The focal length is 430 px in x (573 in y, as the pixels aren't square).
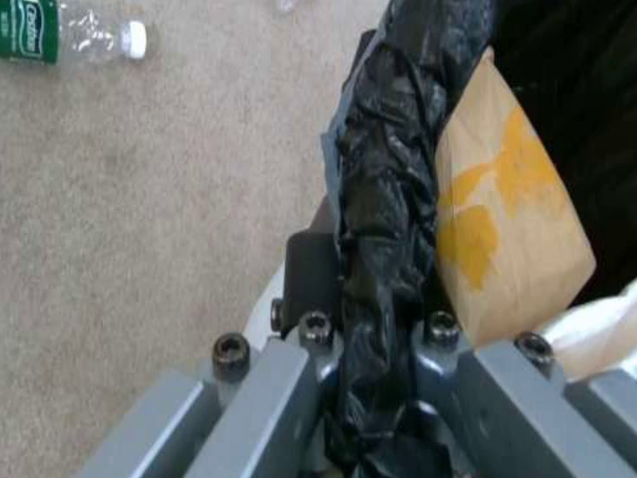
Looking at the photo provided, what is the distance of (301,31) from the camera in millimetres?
687

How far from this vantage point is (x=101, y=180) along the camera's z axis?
18.04 inches

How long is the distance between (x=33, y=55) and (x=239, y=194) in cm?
24.3

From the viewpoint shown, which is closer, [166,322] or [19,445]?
[19,445]

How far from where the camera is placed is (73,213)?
1.421 ft

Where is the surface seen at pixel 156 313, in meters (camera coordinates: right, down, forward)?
(-0.168, 0.058, 0.441)

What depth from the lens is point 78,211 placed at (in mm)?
436

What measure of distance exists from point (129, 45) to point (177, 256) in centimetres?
19.9

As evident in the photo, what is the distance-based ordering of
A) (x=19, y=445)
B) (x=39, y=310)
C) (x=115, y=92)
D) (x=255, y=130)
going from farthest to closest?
(x=255, y=130) > (x=115, y=92) > (x=39, y=310) > (x=19, y=445)

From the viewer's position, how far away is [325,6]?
0.738m

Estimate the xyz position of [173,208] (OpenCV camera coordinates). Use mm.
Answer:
(-167, -26, 486)

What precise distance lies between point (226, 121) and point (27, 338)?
29.4cm

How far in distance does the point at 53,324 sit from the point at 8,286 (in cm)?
4.7

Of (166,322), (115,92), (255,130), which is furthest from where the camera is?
(255,130)

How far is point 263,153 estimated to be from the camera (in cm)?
57.2

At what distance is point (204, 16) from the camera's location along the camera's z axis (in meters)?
0.602

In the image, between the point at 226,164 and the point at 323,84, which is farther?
the point at 323,84

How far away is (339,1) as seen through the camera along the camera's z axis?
762 mm

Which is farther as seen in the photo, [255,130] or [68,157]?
[255,130]

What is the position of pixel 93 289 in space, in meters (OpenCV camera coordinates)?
(-0.223, 0.037, 0.420)

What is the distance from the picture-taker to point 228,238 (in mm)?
507

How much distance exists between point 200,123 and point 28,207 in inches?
8.08

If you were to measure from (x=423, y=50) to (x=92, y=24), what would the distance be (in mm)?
489
